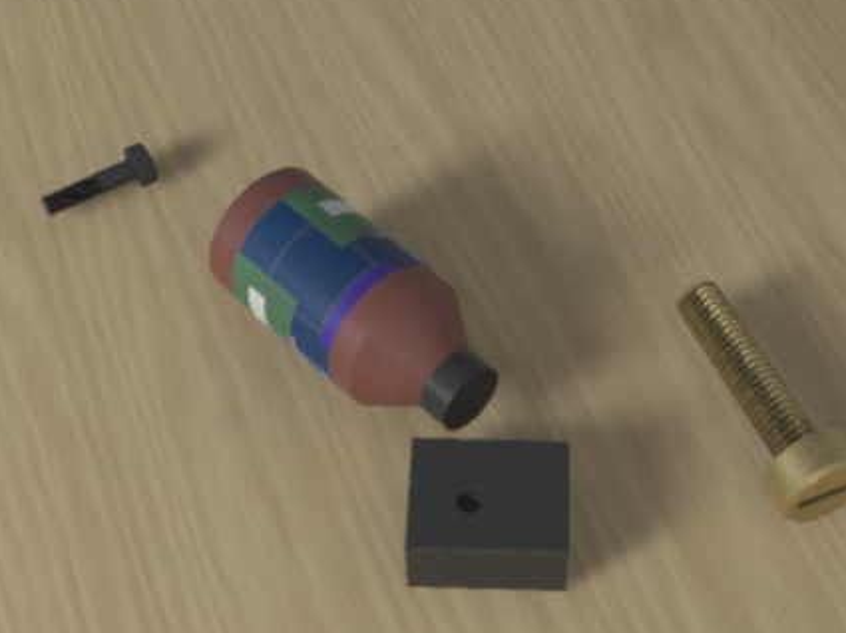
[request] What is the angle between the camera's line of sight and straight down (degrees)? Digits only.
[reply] 38
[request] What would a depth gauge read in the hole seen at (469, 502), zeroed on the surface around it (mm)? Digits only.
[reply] 5
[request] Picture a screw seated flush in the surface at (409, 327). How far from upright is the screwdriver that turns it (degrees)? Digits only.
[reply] 36
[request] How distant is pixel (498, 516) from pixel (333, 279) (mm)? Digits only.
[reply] 114
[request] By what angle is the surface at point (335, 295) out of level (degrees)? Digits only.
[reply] 31
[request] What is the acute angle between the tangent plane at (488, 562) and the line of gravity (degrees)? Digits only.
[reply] 0
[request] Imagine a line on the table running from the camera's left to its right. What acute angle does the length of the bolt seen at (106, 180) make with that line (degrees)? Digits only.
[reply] 32
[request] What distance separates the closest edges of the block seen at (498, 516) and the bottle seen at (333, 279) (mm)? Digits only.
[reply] 7
